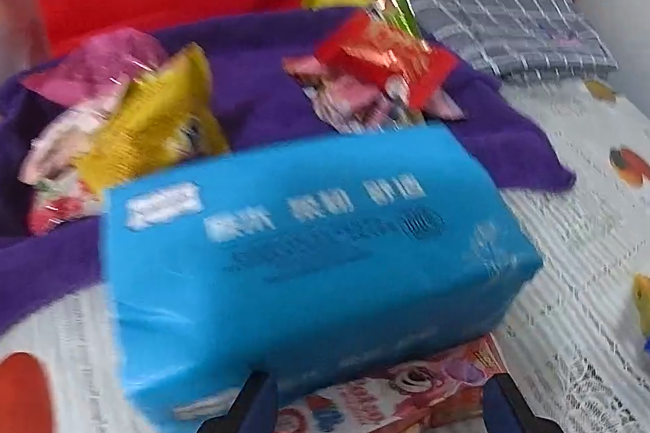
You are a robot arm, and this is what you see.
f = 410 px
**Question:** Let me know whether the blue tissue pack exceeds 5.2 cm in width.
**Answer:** Yes.

